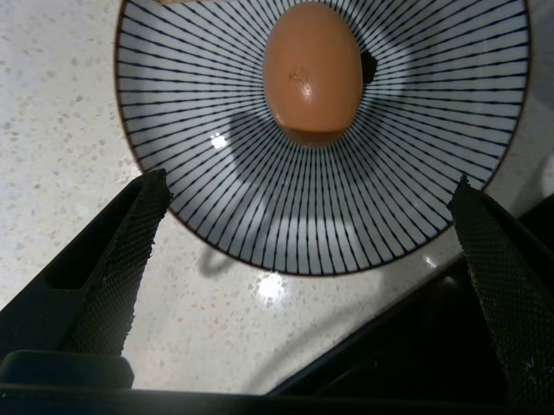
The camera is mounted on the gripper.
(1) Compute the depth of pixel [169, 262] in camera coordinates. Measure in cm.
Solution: about 21.7 cm
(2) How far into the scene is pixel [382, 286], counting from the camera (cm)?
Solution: about 22.4 cm
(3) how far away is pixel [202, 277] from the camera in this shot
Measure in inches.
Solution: about 8.7 in
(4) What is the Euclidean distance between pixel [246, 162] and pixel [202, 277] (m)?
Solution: about 0.077 m
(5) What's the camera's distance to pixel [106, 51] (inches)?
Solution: about 7.2 in
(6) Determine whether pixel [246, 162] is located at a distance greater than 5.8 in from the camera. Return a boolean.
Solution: true
